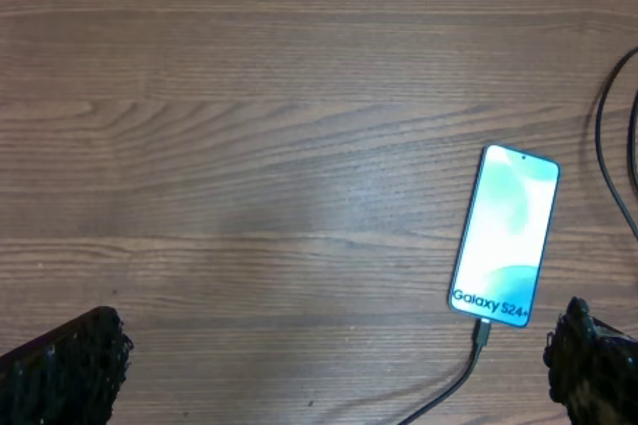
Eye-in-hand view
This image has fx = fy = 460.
Measured from the fingertips, the phone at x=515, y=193 is 364 mm away.
